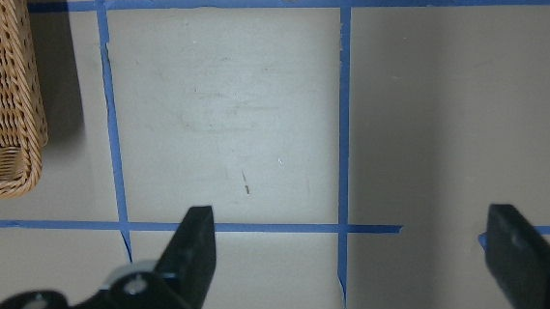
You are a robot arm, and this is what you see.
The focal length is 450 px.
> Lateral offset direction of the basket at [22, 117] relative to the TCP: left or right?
Left.
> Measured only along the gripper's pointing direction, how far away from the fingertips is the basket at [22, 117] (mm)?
238 mm.
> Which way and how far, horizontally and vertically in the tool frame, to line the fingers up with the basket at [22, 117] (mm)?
281 mm to the left, 22 mm down.
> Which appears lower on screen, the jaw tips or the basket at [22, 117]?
The jaw tips.
